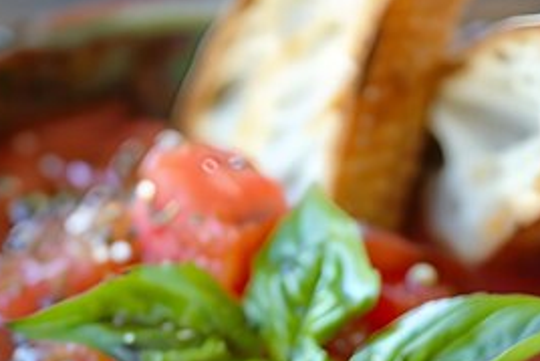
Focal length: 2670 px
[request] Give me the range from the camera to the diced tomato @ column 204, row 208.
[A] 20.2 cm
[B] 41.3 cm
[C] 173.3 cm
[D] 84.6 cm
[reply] B
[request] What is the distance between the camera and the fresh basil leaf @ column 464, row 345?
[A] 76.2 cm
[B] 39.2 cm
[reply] B
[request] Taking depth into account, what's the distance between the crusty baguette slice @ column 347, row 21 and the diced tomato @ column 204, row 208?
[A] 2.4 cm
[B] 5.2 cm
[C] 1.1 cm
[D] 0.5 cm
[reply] B
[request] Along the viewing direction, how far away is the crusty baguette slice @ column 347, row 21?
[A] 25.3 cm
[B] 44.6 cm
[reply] B
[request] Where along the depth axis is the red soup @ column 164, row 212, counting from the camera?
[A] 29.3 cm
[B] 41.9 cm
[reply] B
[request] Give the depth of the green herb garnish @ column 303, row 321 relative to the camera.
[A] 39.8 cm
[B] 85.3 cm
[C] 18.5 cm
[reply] A
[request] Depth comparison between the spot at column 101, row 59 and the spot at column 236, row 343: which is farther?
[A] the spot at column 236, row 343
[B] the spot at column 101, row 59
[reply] B
